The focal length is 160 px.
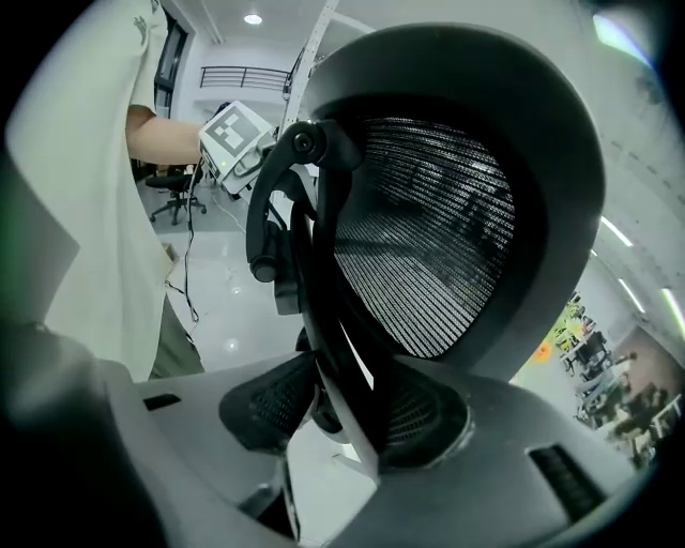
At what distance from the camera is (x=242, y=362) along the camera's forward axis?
0.886m
